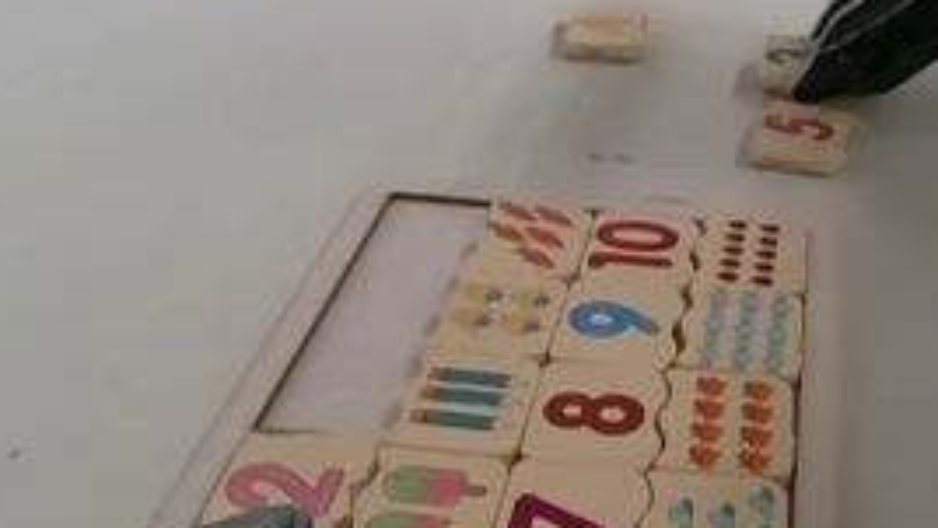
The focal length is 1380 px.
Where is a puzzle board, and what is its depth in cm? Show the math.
Pixel: (547, 421)
Edges: (163, 505), (835, 524)
Span in the image = sqrt((835 - 163)^2 + (524 - 505)^2) = 672 px
Physical span: about 13.1 cm
Distance from the camera = focal length * physical span / span in the image = 1380 * 13.1 / 672 = 26.9 cm
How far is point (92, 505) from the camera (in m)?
0.27
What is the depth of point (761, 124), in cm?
41.9
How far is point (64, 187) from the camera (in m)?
0.37
